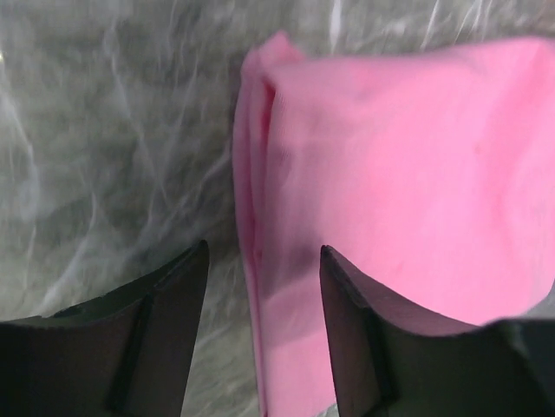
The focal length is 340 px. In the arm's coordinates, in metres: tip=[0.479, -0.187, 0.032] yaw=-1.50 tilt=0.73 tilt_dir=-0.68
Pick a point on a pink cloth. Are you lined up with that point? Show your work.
Pink cloth: at (411, 164)
Where the gripper would land if lowered vertically: (262, 251)
Gap right in the image ≈ 0.087 m
Gap up in the image ≈ 0.029 m
Image right, in the arm's axes = (cos(yaw), sin(yaw)) = (cos(-1.50), sin(-1.50)) = (0.071, -0.997)
Image up, in the arm's axes = (-sin(yaw), cos(yaw)) = (0.997, 0.071)
Move = gap right × image right + gap up × image up = 0.087 × (0.071, -0.997) + 0.029 × (0.997, 0.071) = (0.035, -0.085) m
Target = tip + move = (0.479, -0.187) + (0.035, -0.085) = (0.514, -0.272) m
Length of the move = √(0.035² + (-0.085)²) = 0.092 m
Lined up (within 0.02 m)? 0.092 ≥ 0.02, so no
